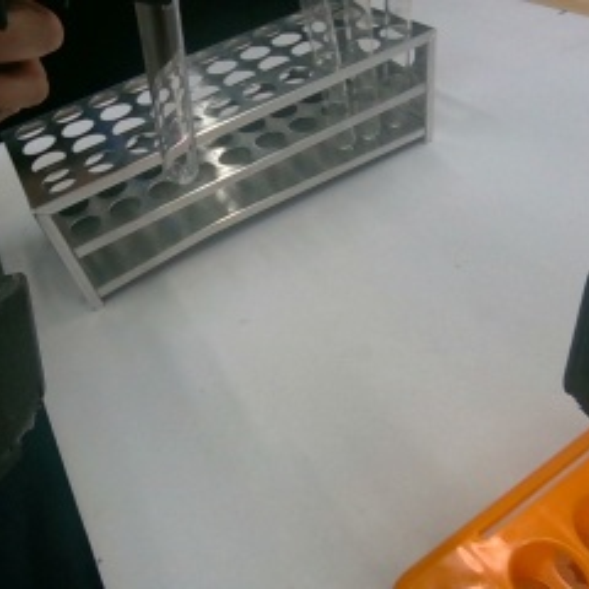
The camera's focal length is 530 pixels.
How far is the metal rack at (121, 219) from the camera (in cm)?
30.2
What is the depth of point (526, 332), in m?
0.237
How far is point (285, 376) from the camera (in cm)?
24.5
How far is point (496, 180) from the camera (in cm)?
31.3
